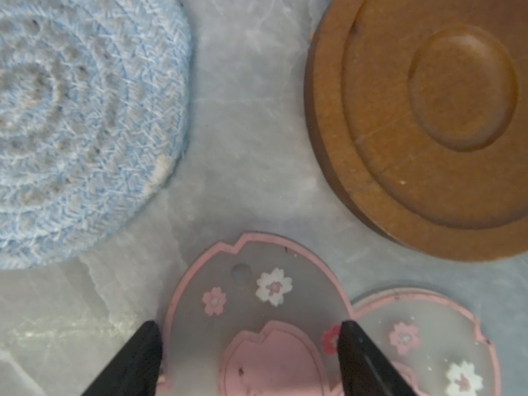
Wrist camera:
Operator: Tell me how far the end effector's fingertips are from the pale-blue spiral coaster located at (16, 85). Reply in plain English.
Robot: Measured at the fingertips, my distance to the pale-blue spiral coaster located at (16, 85) is 10.7cm.
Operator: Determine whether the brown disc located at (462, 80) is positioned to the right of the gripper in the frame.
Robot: Yes.
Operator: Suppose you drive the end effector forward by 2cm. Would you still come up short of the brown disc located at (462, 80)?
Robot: Yes.
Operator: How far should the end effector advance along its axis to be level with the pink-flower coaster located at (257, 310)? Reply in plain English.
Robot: The gripper's remaining advance to be level with the pink-flower coaster located at (257, 310) is 0.8cm.
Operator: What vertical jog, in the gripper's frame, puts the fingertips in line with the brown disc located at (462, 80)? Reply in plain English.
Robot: For the arm to point straight at the brown disc located at (462, 80), its up/down shift in the gripper's frame is 6.9cm up.
